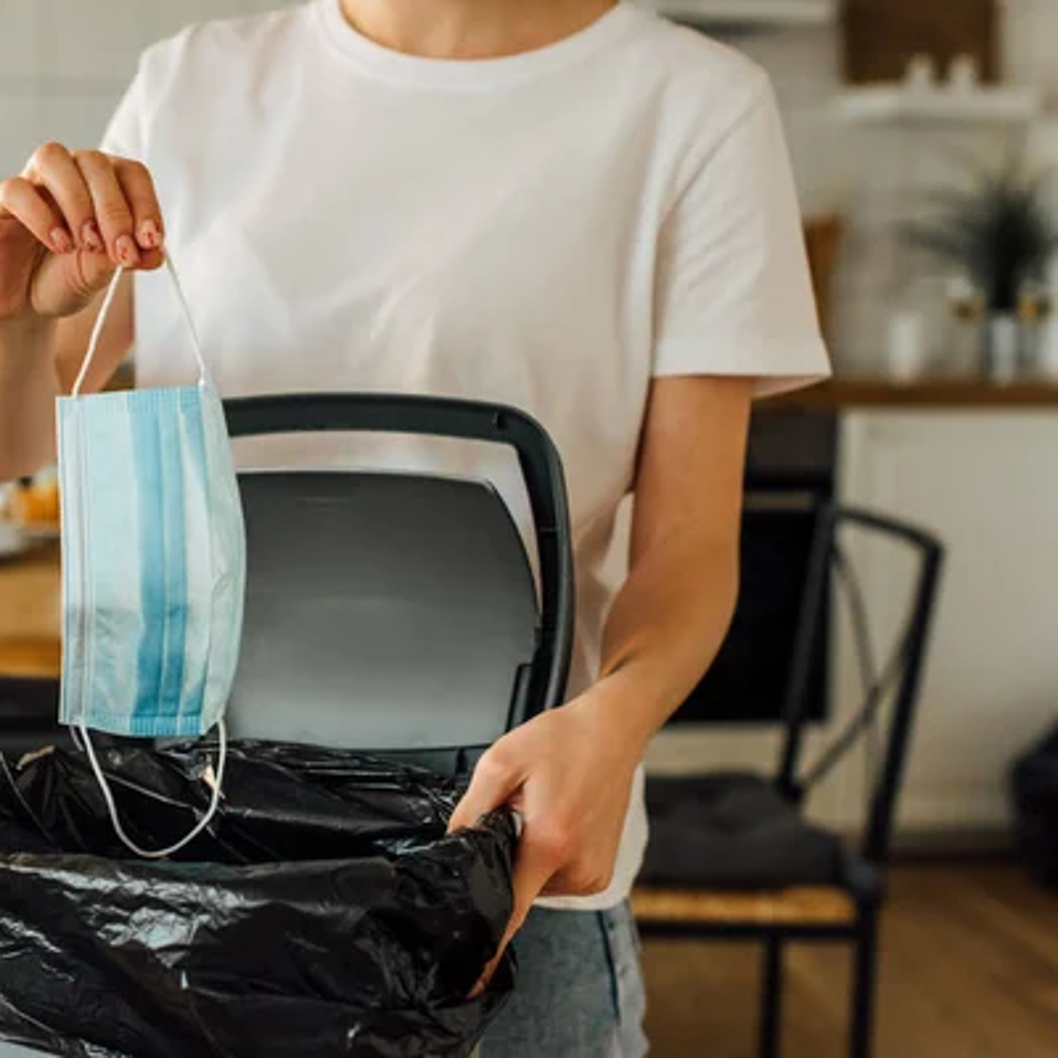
Between the bin lid seen at (382, 612) and the blue medical face mask seen at (152, 559), the distance is 0.24 metres.
From point (408, 546) to the face mask ear loop seen at (117, 815) it is 0.25 metres.
The bin lid seen at (382, 612) lies at roughly 1.62 metres from the camera.
The estimated depth of the face mask ear loop seen at (117, 815) from the camera is 1.52 metres.
The distance from point (268, 374) to point (403, 199) is 0.14 metres.
From the lens, the blue medical face mask seen at (152, 559) is about 1.43 metres away.
